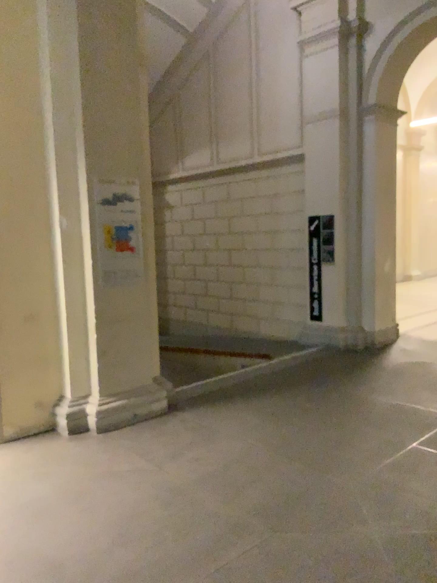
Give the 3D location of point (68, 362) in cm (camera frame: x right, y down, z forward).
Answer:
(-128, 61, 416)

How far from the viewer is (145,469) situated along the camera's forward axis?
131 inches

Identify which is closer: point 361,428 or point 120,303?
point 361,428

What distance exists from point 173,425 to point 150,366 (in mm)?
619

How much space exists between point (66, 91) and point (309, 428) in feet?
10.7

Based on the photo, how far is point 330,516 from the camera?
2693mm

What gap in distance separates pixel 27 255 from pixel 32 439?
1461 mm

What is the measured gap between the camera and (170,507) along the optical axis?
2.83 meters

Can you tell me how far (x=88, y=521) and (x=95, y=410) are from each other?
54.9 inches

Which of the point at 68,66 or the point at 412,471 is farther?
the point at 68,66

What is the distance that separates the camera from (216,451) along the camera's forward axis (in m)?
3.56

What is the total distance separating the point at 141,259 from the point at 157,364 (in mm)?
1015

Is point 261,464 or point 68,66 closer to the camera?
point 261,464

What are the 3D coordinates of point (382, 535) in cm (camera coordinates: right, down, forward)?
(84, 126, 252)

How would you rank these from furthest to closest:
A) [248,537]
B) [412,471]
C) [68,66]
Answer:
1. [68,66]
2. [412,471]
3. [248,537]

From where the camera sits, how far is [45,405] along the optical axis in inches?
161

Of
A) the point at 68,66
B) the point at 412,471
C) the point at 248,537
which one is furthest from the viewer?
the point at 68,66

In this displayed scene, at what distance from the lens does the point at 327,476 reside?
314cm

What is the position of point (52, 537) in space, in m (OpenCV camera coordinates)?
(-0.88, 1.30, 2.58)

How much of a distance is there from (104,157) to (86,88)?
54 centimetres

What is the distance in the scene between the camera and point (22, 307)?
3.93 meters

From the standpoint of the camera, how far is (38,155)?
391 cm

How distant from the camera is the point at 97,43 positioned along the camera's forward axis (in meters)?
3.93
